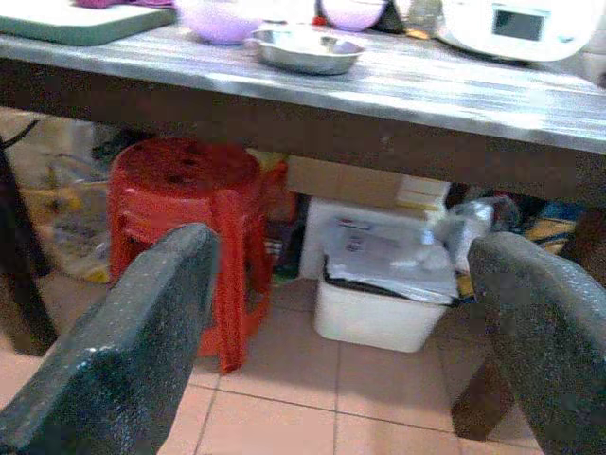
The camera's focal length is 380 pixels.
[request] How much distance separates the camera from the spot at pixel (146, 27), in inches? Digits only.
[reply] 23.0
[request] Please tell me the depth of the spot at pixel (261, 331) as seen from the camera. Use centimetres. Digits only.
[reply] 103.5
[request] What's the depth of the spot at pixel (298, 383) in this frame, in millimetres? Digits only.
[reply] 923
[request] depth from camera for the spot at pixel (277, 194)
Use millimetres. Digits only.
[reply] 1070
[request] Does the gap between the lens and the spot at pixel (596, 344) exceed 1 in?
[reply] yes
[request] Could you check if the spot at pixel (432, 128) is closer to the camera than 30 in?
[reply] yes
